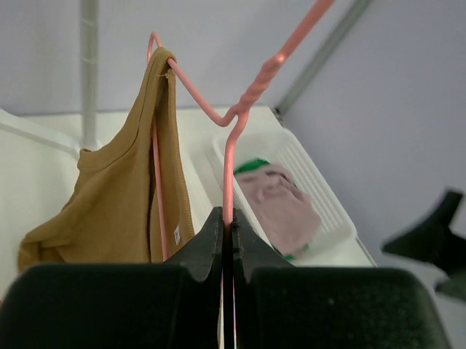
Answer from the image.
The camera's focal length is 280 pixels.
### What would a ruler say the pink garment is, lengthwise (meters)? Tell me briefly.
End to end, the pink garment spans about 0.200 metres.

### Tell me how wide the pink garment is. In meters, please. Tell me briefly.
Edge to edge, the pink garment spans 0.115 metres.

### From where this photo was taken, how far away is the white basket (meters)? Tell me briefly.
In camera coordinates, the white basket has a depth of 0.810 metres.

